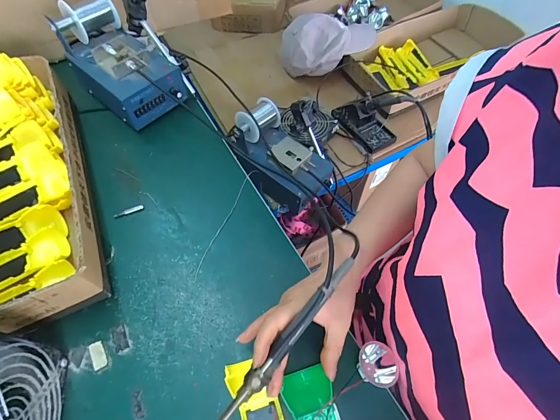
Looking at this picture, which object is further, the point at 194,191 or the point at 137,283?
the point at 194,191

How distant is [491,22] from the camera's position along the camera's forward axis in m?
1.024

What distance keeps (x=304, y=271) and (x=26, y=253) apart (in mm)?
352

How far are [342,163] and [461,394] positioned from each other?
57.4cm

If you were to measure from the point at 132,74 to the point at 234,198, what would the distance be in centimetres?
26.3

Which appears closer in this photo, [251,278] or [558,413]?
[558,413]

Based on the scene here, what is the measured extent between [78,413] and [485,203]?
0.440 meters

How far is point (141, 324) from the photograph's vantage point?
388 mm

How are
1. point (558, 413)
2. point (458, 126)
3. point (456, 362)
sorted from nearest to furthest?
1. point (558, 413)
2. point (456, 362)
3. point (458, 126)

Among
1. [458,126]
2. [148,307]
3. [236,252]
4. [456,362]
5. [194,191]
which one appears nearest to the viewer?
[456,362]

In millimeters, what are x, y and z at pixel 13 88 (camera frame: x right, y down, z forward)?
(-408, -185, 496)

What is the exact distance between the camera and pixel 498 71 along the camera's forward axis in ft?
1.023

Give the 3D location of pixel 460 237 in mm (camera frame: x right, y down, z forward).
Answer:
(143, 22, 257)

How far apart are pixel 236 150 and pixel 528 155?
0.454 m

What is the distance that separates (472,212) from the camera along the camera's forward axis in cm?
25.8

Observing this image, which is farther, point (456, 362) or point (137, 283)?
point (137, 283)

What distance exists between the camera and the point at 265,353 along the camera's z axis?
28.9 cm

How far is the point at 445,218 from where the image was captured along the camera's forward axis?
0.923 feet

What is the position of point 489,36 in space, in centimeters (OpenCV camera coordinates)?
(67.9, -56.1, 105.4)

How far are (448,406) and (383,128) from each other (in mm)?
669

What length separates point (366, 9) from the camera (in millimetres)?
1065

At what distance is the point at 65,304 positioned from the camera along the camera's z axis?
35.7 cm

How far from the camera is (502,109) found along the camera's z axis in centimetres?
26.0
